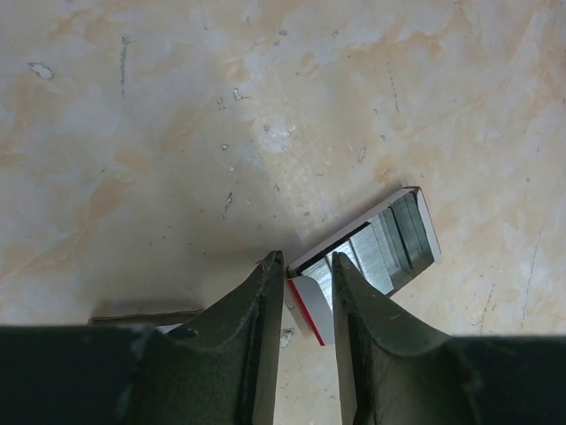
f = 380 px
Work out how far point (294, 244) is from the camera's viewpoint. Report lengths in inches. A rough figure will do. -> 6 inches
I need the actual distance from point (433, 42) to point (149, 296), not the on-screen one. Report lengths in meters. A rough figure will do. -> 0.16 meters
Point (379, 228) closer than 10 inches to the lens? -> yes
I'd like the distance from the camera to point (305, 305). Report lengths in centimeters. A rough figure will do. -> 16 centimeters
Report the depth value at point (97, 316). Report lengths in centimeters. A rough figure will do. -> 13 centimeters
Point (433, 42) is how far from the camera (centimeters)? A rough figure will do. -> 17 centimeters
